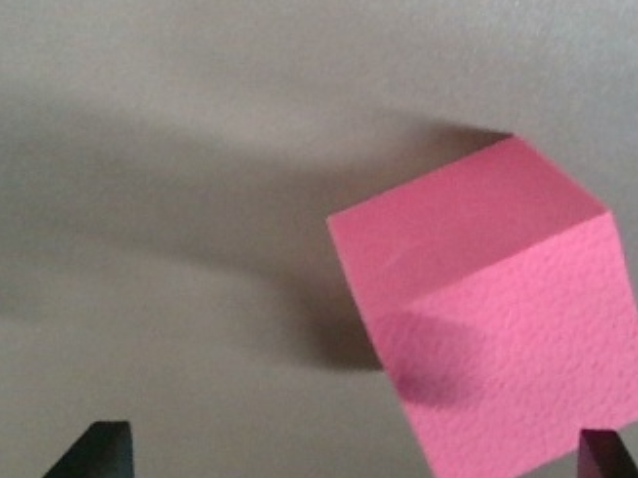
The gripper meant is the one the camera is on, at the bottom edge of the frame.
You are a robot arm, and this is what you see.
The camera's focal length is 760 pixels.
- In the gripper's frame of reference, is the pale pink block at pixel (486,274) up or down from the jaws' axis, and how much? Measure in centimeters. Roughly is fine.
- up by 4 centimeters
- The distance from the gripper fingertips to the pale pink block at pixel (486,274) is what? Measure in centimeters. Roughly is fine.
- roughly 5 centimeters
